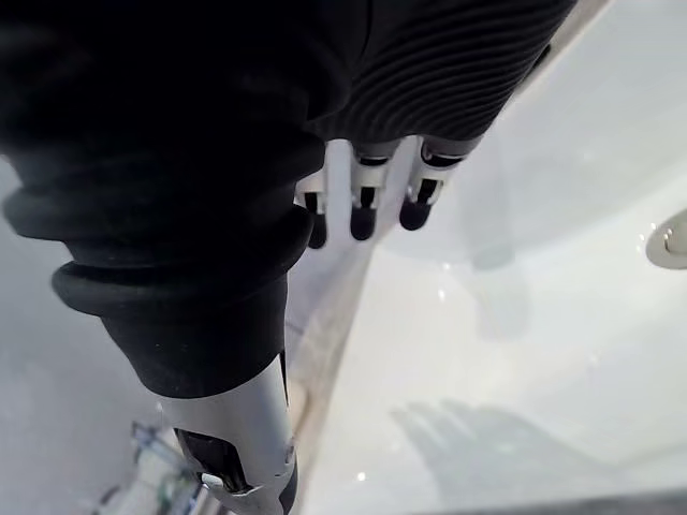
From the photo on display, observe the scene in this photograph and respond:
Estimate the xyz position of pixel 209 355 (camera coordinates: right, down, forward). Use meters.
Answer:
(-0.027, 0.019, 0.069)

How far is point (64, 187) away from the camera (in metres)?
0.05

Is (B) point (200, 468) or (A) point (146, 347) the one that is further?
(B) point (200, 468)

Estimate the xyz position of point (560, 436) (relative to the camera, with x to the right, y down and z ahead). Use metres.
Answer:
(0.114, 0.085, 0.164)

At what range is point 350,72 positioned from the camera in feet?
0.18

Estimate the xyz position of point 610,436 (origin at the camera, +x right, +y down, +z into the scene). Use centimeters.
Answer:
(12.7, 7.8, 14.8)

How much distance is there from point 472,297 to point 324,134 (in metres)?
0.32

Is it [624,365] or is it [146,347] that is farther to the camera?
[624,365]

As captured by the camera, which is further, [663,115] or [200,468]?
[663,115]

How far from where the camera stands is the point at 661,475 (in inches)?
4.76

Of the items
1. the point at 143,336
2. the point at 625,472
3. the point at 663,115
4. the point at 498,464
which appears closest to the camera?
the point at 143,336

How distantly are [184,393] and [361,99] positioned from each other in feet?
0.26

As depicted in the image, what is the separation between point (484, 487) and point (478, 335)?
174mm

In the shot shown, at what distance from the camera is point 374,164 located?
5.11 inches

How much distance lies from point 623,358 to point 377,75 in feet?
0.69

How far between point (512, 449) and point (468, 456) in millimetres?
26

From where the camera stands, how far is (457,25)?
0.198ft

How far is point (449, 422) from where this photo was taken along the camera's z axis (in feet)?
0.76

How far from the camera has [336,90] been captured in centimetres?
5.3

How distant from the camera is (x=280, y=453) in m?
0.10

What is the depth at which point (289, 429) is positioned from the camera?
9.8 cm

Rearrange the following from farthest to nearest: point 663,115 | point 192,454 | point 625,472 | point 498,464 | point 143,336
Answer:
point 663,115
point 498,464
point 625,472
point 192,454
point 143,336
